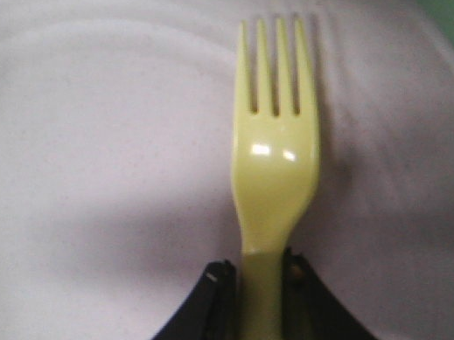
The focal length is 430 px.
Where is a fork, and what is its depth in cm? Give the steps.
Location: (275, 164)
Endpoints: (236, 207), (306, 207)
Apparent size = 306 - 236 = 70 px
True size ≈ 1.8 cm
Distance = focal length * true size / apparent size = 430 * 1.8 / 70 = 11.1 cm
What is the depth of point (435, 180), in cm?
11.5
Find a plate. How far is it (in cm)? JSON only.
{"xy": [104, 211], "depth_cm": 13.3}
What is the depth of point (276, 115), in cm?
11.2
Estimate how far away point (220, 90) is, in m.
0.124
